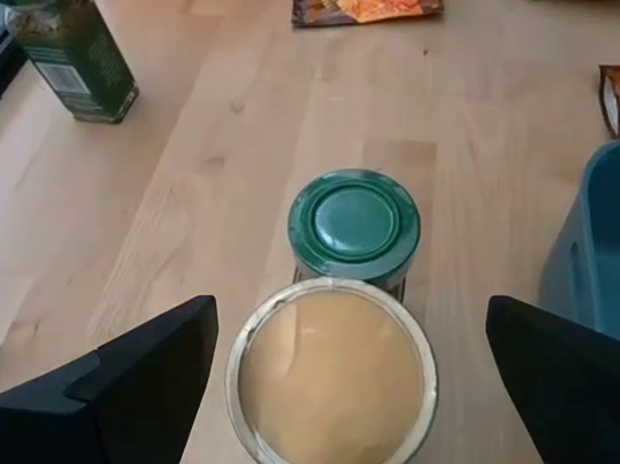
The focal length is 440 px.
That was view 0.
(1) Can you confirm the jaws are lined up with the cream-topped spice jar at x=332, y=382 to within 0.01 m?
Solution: No
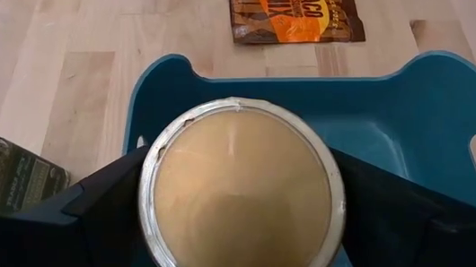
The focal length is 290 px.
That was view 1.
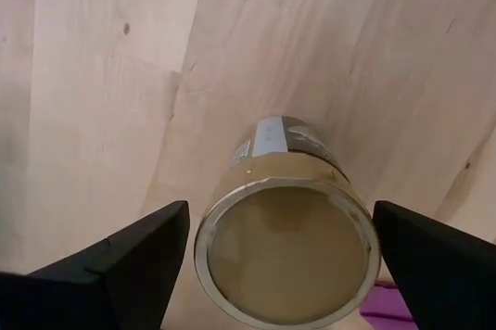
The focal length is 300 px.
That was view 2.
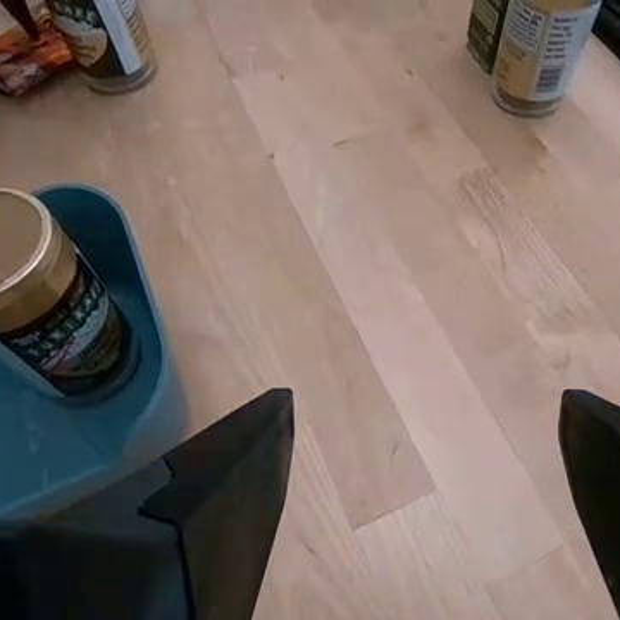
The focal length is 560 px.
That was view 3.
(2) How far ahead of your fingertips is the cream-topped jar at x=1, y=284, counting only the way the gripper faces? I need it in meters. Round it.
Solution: Looks like 0.11 m.
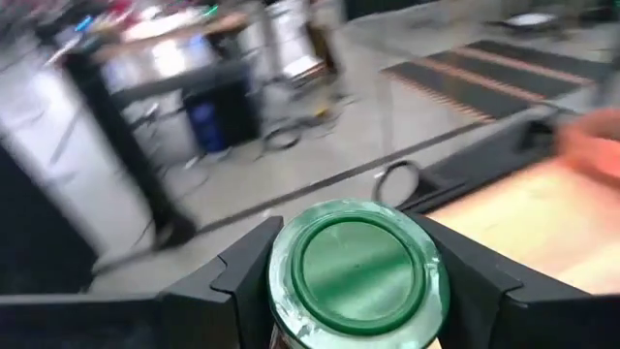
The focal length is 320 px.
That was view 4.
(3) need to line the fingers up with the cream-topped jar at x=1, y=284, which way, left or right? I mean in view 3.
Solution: For the cream-topped jar at x=1, y=284, it's left.
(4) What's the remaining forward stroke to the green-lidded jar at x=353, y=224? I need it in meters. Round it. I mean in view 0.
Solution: Approx. 0.04 m.
